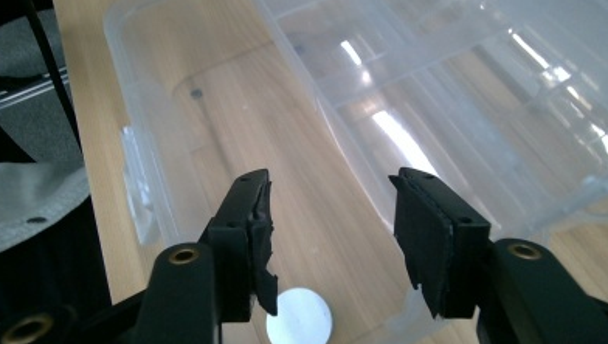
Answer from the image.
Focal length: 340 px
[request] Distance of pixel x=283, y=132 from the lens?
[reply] 32.7 centimeters.
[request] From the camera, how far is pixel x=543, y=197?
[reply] 27.7 centimeters.
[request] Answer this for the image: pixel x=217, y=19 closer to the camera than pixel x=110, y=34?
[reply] No.
